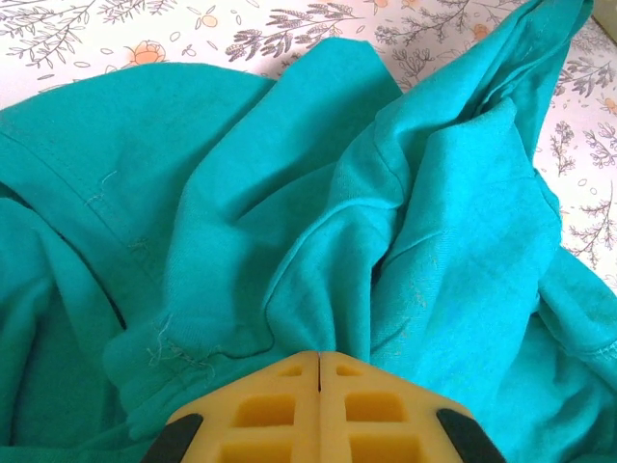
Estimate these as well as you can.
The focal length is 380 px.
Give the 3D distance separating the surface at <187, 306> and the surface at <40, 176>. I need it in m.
Looks like 0.089 metres.

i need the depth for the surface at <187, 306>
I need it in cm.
Somewhere near 12.7 centimetres.

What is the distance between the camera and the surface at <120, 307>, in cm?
13.7 centimetres from the camera.

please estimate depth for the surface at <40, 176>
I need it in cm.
15.3 centimetres from the camera.

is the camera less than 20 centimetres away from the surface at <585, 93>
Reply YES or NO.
NO.

